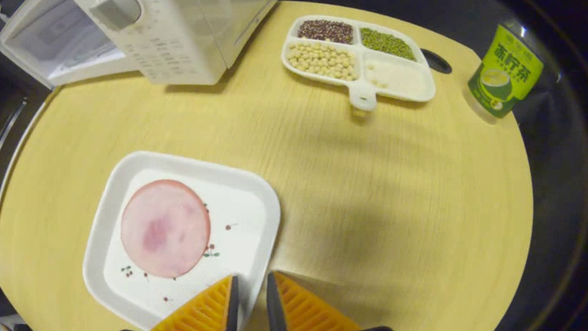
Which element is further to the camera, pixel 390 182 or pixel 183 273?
pixel 390 182

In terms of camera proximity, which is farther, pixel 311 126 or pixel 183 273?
pixel 311 126

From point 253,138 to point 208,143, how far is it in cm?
3.8

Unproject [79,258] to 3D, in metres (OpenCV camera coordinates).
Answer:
(-0.206, 0.100, 0.130)

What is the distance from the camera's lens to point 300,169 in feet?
0.557

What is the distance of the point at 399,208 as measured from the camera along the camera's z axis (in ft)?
0.510

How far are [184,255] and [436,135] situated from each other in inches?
9.59

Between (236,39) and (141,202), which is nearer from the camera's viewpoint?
(141,202)

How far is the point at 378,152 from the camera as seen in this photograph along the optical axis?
17.6 cm

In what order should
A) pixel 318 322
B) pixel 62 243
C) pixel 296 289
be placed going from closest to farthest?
pixel 318 322
pixel 296 289
pixel 62 243

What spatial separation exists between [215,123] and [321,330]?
18.8cm

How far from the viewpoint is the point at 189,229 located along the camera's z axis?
5.81 inches

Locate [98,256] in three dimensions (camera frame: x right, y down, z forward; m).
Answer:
(-0.163, 0.085, 0.127)

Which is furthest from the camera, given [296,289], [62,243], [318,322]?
[62,243]

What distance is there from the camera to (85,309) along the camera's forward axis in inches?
4.19

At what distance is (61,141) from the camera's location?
190 millimetres

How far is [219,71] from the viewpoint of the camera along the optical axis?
184 mm

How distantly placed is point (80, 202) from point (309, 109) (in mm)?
252

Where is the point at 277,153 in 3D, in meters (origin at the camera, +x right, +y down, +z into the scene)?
(-0.012, -0.011, 0.176)

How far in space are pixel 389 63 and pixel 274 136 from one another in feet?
0.530

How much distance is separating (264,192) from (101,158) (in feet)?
0.600

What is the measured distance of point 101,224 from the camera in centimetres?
13.5

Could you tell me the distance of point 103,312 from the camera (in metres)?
0.109
